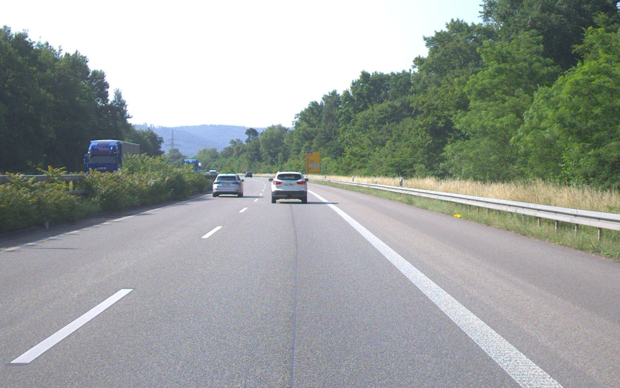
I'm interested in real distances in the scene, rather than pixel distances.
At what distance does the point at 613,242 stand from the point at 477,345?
12860mm

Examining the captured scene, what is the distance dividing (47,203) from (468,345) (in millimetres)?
21541

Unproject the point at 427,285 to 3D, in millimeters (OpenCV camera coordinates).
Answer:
(1611, 1251, 16272)

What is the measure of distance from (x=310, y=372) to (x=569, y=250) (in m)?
15.6

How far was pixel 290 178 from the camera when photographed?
57.8 meters

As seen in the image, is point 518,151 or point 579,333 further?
point 518,151

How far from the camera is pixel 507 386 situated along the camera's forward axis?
28.4 ft

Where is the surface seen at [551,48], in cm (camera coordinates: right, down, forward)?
(1500, -894, 7343)

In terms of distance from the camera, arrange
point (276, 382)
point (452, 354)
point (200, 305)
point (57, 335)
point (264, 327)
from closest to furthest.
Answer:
point (276, 382) → point (452, 354) → point (57, 335) → point (264, 327) → point (200, 305)

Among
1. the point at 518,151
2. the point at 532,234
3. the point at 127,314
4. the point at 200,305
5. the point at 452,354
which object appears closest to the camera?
the point at 452,354

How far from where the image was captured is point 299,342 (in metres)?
10.7

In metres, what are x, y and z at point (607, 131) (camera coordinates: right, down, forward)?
(12.89, -2.70, 51.35)

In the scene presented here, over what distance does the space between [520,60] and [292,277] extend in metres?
57.6

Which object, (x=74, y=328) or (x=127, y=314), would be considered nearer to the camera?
(x=74, y=328)

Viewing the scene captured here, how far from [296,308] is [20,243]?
1293 cm

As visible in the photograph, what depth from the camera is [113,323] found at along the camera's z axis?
39.4 feet

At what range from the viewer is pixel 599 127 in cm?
5325

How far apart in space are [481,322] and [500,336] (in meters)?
1.04

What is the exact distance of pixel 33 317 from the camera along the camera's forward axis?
1241 centimetres

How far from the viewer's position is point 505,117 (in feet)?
220

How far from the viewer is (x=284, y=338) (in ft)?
35.9

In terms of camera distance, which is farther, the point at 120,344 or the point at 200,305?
the point at 200,305

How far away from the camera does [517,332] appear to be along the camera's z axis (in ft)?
38.0
